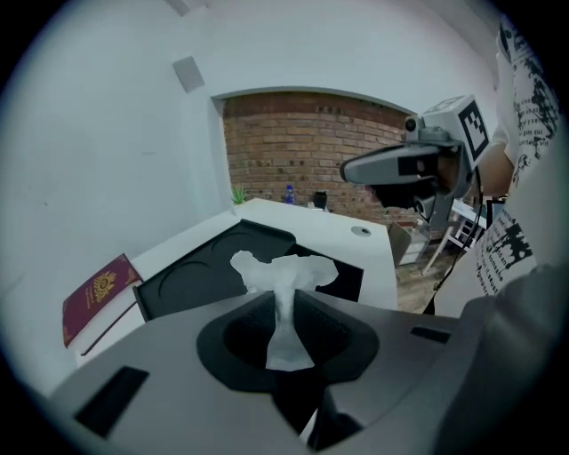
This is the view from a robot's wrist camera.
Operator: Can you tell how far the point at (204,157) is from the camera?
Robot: 0.864 metres, roughly.
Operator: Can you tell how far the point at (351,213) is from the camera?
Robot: 1.388 metres, roughly.
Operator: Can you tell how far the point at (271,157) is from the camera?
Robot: 1.106 metres, roughly.
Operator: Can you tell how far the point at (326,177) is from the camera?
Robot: 1.196 metres, roughly.
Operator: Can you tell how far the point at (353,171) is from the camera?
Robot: 0.132 metres, roughly.
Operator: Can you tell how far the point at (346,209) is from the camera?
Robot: 1.362 metres, roughly.
